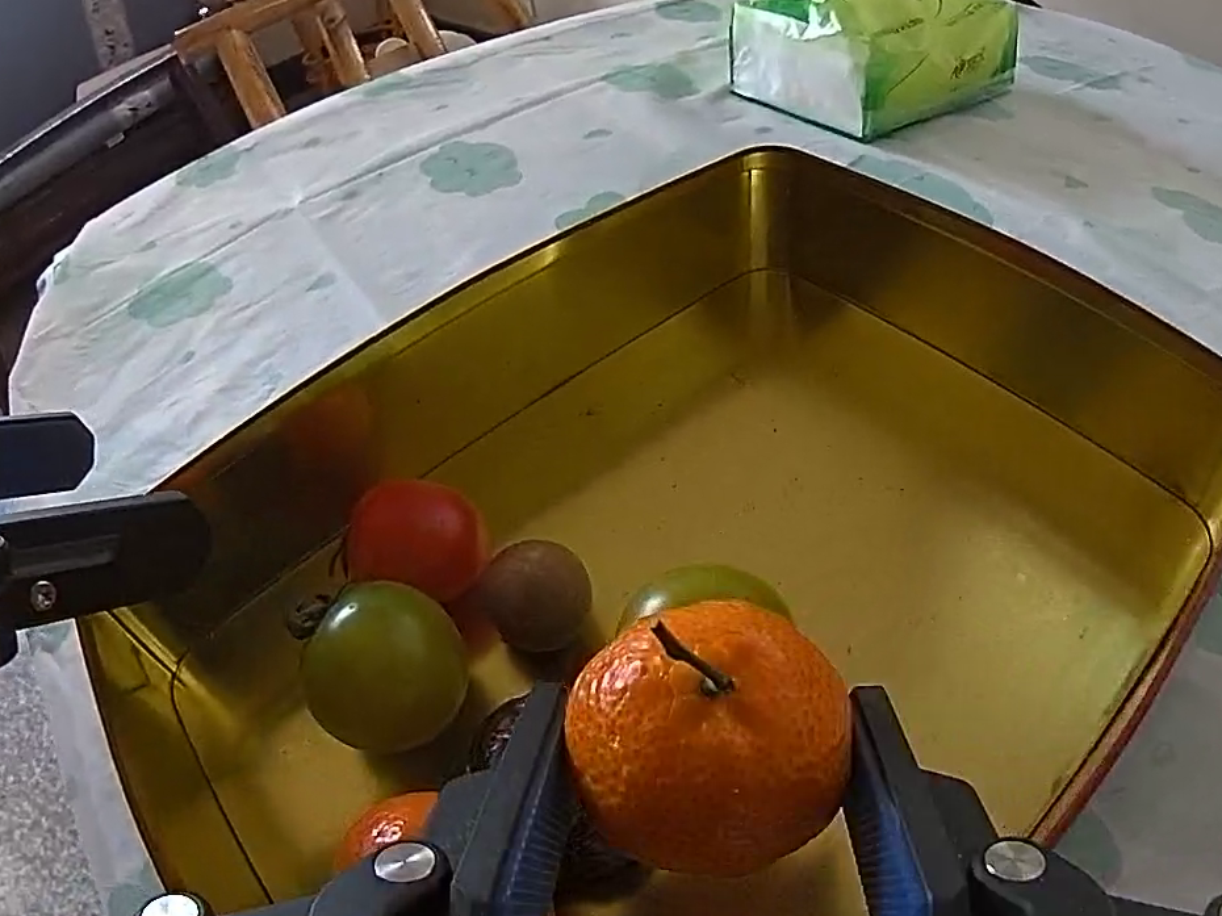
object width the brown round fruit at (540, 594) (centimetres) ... 2.4
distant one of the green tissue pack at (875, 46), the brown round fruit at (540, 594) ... green tissue pack
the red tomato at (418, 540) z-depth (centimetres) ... 17.4
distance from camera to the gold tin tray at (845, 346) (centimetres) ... 24.3
